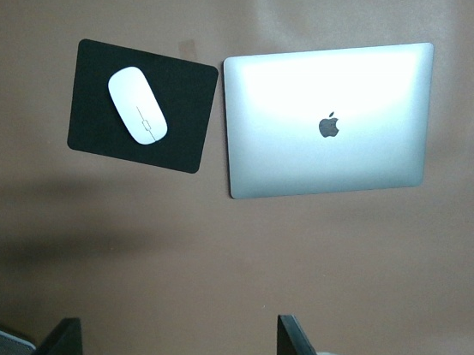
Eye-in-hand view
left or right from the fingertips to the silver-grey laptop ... right
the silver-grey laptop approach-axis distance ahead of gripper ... 35 cm
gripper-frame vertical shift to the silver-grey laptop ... up by 15 cm
